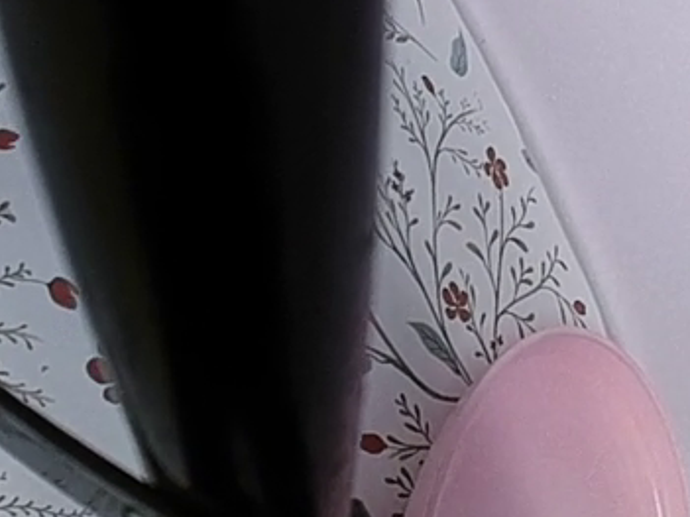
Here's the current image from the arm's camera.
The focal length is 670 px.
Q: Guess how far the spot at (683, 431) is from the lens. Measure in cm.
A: roughly 34.7 cm
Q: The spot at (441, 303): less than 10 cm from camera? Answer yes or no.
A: no
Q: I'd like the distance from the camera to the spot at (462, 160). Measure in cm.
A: roughly 27.7 cm
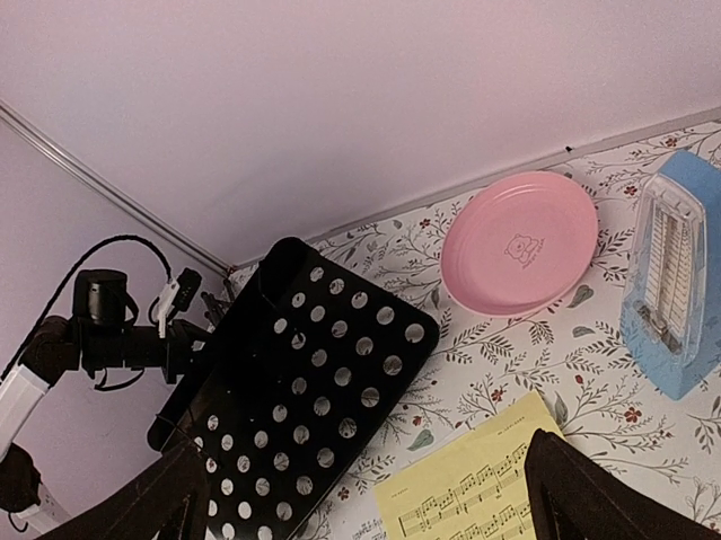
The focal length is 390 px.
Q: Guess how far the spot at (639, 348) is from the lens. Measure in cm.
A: roughly 25.6 cm
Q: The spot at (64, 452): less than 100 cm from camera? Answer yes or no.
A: yes
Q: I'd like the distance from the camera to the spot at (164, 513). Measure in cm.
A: roughly 7.2 cm
